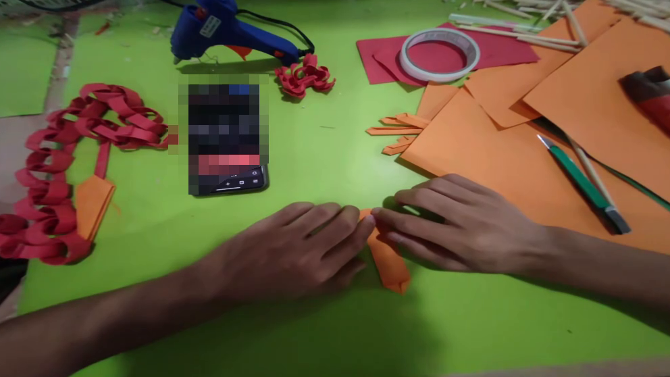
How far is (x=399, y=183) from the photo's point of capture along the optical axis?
227mm

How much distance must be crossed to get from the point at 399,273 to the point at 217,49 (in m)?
0.392

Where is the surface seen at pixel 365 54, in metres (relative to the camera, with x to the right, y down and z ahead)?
(0.038, -0.220, 0.248)

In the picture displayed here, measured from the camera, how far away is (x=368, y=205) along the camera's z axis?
0.731 ft

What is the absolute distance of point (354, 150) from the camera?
233 millimetres

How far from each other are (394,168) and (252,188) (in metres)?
0.153

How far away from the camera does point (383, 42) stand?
9.91 inches

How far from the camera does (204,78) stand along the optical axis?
23.6cm

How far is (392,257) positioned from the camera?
0.211 meters

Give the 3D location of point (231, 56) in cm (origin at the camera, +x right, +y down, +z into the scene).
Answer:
(-12.4, -21.1, 24.4)

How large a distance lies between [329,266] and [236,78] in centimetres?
28.0

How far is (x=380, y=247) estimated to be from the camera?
0.213m

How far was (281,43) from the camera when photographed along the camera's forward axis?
221 millimetres

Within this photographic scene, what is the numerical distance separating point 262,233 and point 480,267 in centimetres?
16.9

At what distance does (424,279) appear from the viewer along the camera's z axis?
0.211 metres

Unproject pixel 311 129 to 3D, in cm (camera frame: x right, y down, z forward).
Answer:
(-2.6, -8.9, 23.7)

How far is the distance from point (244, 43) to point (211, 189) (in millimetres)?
204

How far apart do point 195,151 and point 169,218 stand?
0.452ft
